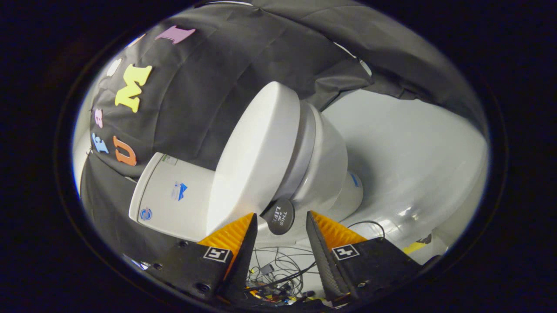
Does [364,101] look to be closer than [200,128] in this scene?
Yes

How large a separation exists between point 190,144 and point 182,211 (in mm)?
732

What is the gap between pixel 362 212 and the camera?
0.414 meters

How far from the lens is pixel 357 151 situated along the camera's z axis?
21.95 inches

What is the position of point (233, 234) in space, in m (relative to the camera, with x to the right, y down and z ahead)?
(-0.042, 0.073, 0.096)

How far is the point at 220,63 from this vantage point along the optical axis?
1.934ft

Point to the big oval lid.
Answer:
(256, 152)

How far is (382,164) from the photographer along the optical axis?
1.425 ft

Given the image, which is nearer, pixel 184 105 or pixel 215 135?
pixel 184 105

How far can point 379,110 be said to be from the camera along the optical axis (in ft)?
1.725

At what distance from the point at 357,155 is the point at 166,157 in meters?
0.849

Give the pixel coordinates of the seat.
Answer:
(304, 143)

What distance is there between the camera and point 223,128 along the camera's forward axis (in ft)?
3.018

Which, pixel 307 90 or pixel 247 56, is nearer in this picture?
pixel 247 56

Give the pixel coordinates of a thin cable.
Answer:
[370,223]

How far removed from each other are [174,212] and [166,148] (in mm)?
804

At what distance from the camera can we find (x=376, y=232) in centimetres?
32.7

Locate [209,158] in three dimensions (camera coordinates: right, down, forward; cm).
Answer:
(-60.0, -0.5, 103.9)

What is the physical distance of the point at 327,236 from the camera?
0.091 meters

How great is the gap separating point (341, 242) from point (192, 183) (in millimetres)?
563
